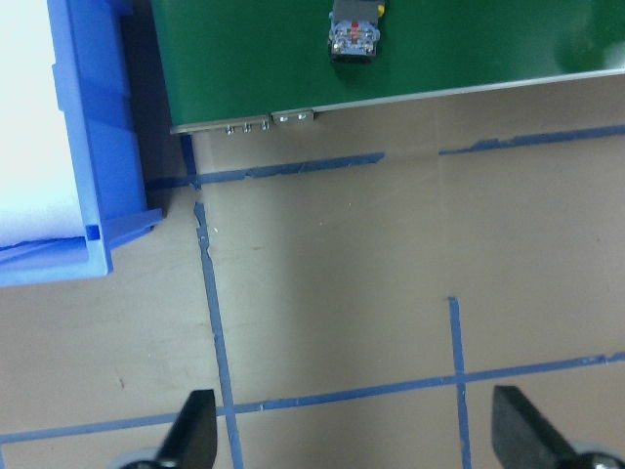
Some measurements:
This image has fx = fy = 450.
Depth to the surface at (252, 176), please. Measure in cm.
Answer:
43.5 centimetres or so.
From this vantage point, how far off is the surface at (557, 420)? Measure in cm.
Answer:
48.4 centimetres, roughly.
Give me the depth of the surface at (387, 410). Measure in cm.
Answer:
That's 47.3 centimetres.
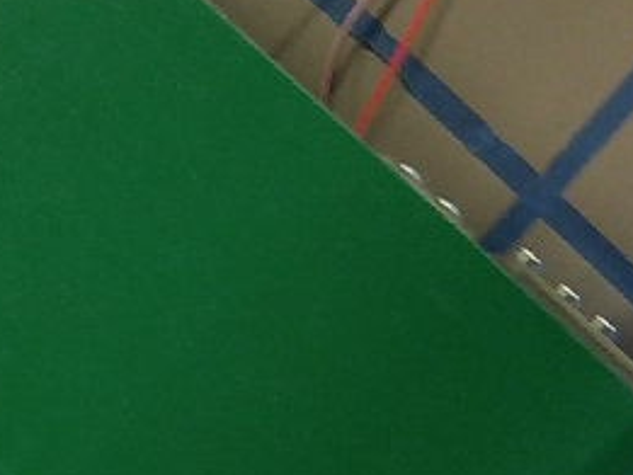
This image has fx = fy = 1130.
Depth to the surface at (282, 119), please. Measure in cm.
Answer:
30.4 centimetres or so.
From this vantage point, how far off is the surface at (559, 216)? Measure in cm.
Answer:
39.2 centimetres, roughly.
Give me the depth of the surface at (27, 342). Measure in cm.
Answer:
That's 29.7 centimetres.
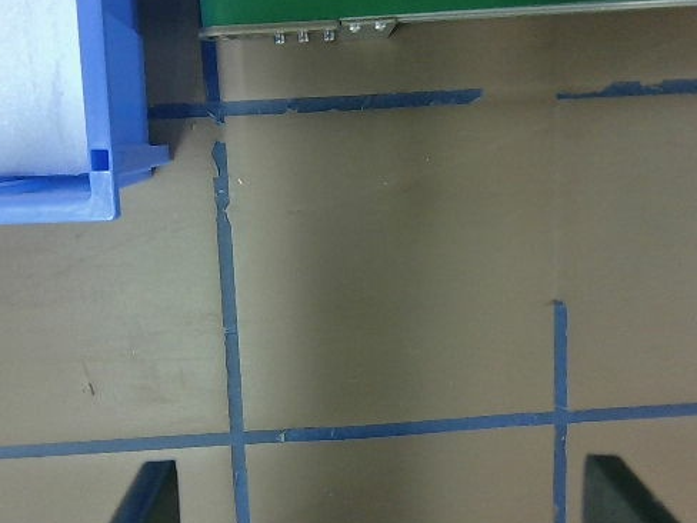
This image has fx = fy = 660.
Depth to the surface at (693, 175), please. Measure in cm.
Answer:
48.2 centimetres or so.
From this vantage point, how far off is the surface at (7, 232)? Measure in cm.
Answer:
45.4 centimetres, roughly.
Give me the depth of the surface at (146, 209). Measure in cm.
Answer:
That's 45.8 centimetres.
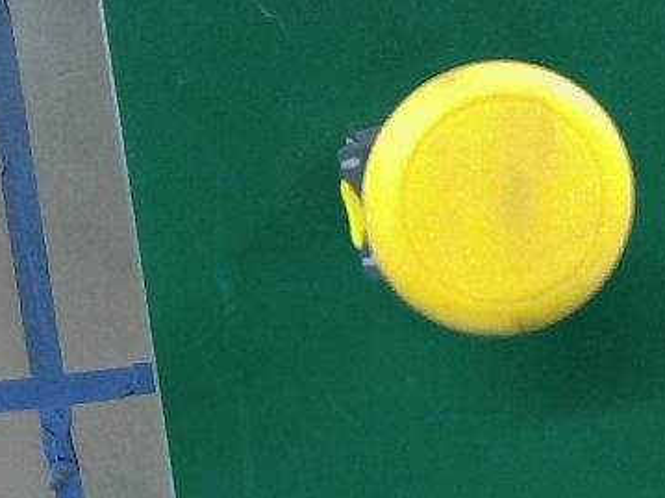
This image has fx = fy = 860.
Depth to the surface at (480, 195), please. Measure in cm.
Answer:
13.6 centimetres or so.
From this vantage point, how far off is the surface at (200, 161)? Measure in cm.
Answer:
18.8 centimetres, roughly.
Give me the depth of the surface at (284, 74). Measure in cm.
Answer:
That's 18.6 centimetres.
